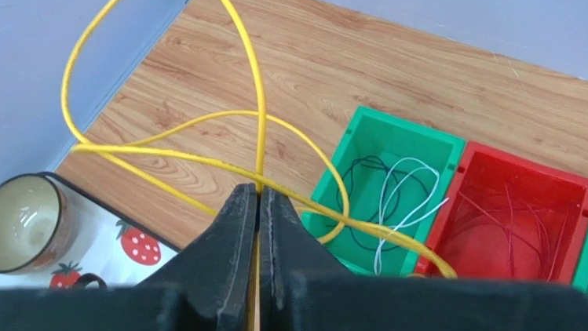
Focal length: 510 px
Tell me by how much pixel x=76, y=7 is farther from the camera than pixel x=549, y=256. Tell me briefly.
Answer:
Pixel x=76, y=7 is farther by 6.5 in.
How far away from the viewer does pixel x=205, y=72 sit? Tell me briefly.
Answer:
Pixel x=205, y=72 sits about 29.1 in away.
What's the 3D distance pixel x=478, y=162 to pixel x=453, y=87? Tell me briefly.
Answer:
They're about 5.7 in apart.
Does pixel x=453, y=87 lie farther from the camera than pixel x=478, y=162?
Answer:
yes
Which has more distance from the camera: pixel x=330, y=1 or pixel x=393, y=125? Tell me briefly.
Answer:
Pixel x=330, y=1 sits farther back.
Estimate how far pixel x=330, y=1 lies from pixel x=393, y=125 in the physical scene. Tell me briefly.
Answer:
Roughly 11.0 in in a straight line.
